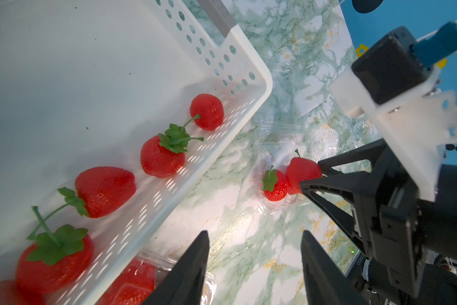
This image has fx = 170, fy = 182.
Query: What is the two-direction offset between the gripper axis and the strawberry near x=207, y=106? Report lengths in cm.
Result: 4.8 left / 3.8 up
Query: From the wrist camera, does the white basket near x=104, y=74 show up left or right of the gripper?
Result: left
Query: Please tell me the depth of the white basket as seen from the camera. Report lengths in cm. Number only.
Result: 17.1
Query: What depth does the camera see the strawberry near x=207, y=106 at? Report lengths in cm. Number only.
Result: 19.0
